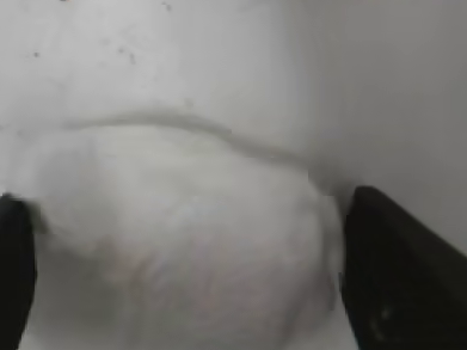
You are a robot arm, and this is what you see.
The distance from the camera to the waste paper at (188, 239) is 11.1 centimetres.
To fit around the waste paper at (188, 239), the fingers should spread 6.0 centimetres.
